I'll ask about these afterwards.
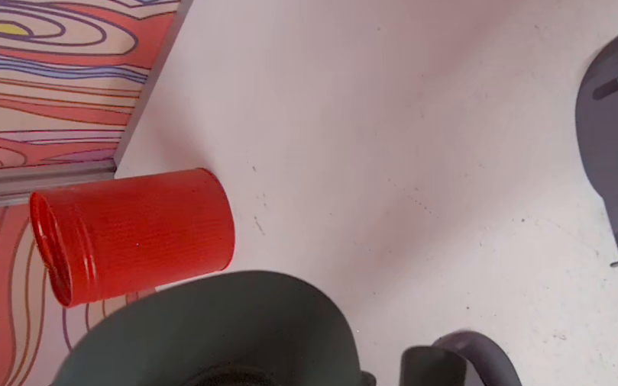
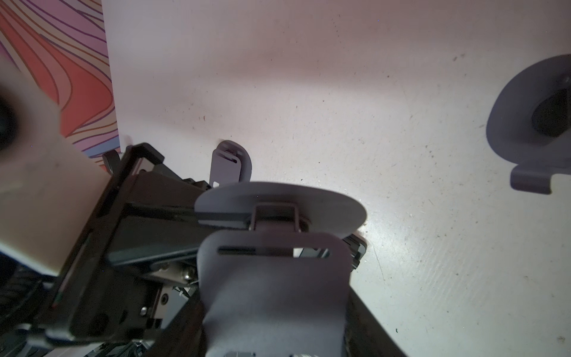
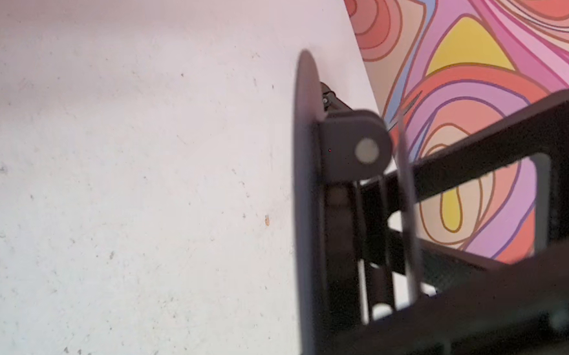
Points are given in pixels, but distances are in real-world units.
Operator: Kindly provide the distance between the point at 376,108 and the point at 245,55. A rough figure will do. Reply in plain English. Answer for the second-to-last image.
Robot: Roughly 0.19 m.
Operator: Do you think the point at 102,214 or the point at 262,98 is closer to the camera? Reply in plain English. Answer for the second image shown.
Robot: The closer one is the point at 102,214.
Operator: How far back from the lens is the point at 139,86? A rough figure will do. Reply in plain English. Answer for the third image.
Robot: Depth: 0.27 m.
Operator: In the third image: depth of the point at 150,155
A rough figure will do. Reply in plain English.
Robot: Roughly 0.26 m from the viewpoint.
